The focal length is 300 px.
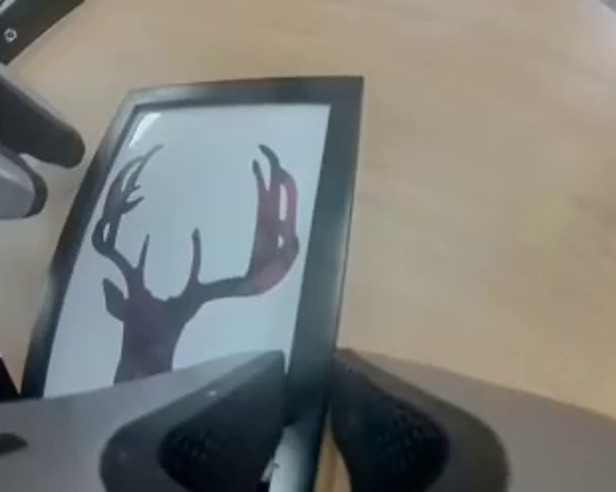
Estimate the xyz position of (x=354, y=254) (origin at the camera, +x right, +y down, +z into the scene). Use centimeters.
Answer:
(1.9, 0.4, 12.0)

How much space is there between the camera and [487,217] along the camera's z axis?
0.114 m

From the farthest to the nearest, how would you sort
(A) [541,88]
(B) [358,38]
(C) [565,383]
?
(B) [358,38] → (A) [541,88] → (C) [565,383]

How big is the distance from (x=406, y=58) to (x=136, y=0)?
12.45 inches

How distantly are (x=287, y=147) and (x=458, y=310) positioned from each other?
0.107 meters

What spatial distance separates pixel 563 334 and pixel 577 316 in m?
0.010

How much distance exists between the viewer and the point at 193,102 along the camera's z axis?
16.2 centimetres

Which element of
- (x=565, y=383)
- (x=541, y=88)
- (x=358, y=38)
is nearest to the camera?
(x=565, y=383)

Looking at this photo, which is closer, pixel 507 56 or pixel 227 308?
pixel 227 308

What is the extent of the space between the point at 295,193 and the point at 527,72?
0.507 ft

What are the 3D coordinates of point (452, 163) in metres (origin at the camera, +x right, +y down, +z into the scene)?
(0.066, -0.036, 0.124)

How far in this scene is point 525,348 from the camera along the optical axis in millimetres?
97

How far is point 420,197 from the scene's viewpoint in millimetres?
122

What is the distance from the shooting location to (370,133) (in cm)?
13.6

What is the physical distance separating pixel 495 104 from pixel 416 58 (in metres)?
0.053

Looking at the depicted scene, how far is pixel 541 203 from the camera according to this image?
111mm

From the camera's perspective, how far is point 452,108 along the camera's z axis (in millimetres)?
132

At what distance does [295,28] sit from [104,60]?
0.587 ft

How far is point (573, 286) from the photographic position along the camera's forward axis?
0.099 m

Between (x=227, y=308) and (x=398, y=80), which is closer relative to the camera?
(x=227, y=308)

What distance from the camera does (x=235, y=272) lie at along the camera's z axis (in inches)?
4.63

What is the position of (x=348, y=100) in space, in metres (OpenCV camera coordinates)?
(0.022, -0.077, 0.144)

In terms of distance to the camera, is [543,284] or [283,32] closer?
[543,284]
